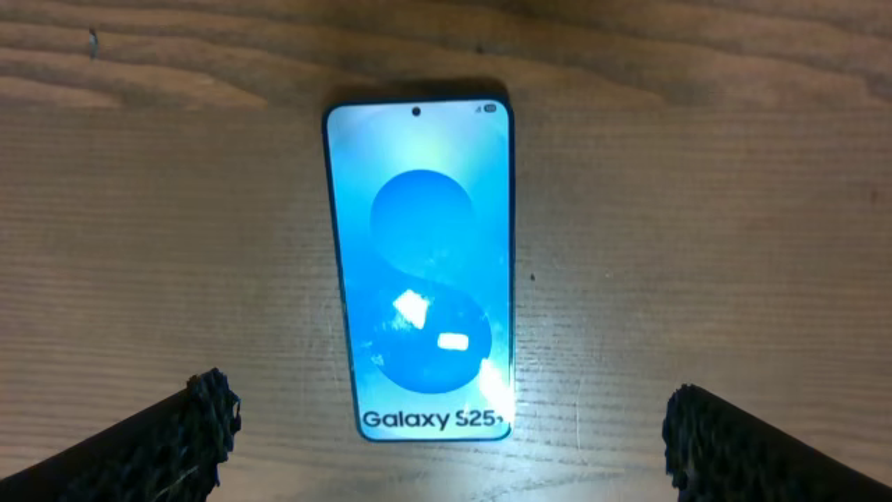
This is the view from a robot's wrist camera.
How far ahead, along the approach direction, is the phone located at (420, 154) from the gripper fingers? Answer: 11 cm
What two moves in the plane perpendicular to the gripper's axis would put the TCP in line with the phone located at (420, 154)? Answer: 1 cm to the left, 3 cm up
